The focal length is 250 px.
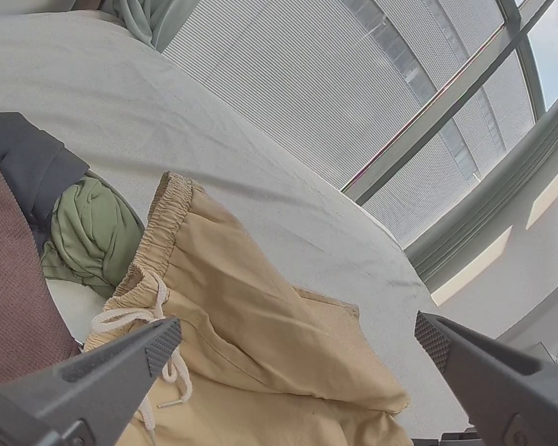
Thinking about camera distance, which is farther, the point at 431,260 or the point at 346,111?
the point at 431,260

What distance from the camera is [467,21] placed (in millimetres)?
951

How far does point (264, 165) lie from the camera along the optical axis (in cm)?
76.0

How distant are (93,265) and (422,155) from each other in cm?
162.5

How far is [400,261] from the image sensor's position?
4.002ft

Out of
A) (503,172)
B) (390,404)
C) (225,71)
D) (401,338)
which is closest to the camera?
(390,404)

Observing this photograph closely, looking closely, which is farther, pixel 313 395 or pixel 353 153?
pixel 353 153

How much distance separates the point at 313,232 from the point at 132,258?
1.653 feet

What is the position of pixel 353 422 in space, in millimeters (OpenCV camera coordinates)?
(96, 272, 286)

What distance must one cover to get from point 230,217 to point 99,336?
156 mm

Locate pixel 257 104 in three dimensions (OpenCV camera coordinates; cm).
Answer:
(-11.0, -57.6, 115.0)

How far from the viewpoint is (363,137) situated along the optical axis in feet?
4.503

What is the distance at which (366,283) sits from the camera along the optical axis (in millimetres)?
676

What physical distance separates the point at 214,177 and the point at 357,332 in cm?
41.6

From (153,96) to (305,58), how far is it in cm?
82.0

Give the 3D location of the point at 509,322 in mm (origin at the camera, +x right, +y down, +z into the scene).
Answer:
(1642, 773, 1352)

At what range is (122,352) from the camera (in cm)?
6.2

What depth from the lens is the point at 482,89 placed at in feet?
3.732

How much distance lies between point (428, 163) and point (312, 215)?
113.7 centimetres

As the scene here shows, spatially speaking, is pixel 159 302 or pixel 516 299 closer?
pixel 159 302

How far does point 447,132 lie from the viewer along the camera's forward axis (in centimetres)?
129.0

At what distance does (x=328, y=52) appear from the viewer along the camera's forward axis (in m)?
1.032

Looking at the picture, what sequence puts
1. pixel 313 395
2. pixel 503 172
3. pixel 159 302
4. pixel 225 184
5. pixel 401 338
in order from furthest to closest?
pixel 503 172, pixel 401 338, pixel 225 184, pixel 313 395, pixel 159 302
